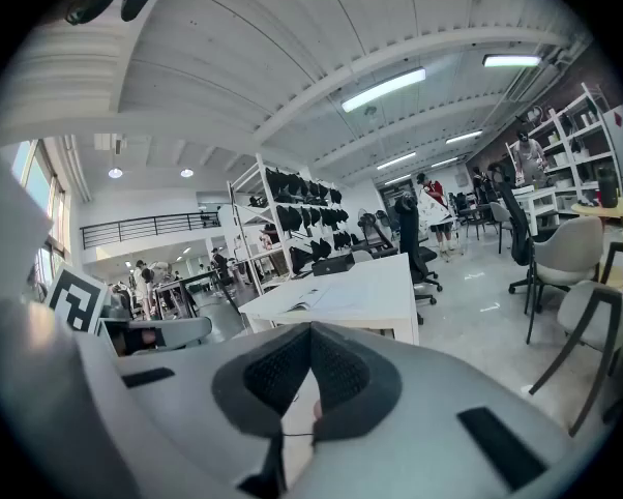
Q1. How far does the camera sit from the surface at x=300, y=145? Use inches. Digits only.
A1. 110.0

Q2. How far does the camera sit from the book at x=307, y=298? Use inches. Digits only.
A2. 20.7

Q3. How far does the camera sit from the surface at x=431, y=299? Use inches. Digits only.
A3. 53.1

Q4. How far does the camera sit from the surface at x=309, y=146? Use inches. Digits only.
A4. 115.5

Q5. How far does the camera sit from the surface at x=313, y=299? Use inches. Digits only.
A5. 20.5

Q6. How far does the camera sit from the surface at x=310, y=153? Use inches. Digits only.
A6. 127.2

